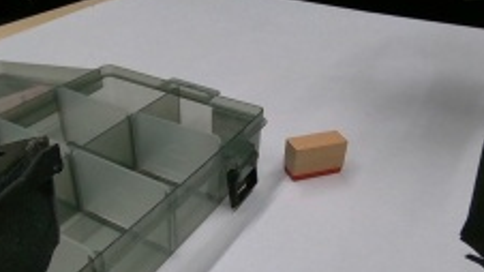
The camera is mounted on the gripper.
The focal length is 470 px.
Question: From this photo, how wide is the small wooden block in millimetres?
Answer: 25

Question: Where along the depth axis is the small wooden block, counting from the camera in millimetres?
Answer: 287

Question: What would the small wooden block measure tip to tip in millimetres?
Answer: 39

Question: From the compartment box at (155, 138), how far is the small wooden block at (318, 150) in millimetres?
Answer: 99

